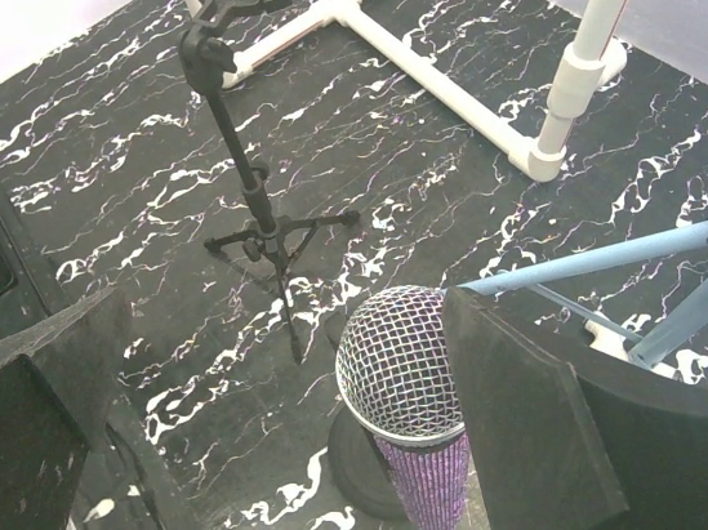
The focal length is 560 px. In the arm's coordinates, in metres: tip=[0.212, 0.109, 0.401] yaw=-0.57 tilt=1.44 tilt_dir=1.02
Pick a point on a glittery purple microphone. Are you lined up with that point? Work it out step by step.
Glittery purple microphone: pixel (395, 384)
Spot straight below the gripper: (360, 489)
Gap right in the picture ≈ 0.028 m
Gap up in the picture ≈ -0.013 m (measured in the arm's xy plane; from this camera angle, the point appears above the landing spot)
Picture right, in the arm's axes = (cos(yaw), sin(yaw)) = (cos(-0.57), sin(-0.57)) = (0.842, -0.540)
Picture up, in the arm's axes = (-sin(yaw), cos(yaw)) = (0.540, 0.842)
Move = gap right × picture right + gap up × picture up = 0.028 × (0.842, -0.540) + (-0.013) × (0.540, 0.842) = (0.017, -0.026) m
New position = tip + move = (0.212, 0.109) + (0.017, -0.026) = (0.229, 0.083) m
Distance to move = √(0.017² + (-0.026)²) = 0.031 m
Lined up (within 0.02 m)? 0.031 ≥ 0.02, so no
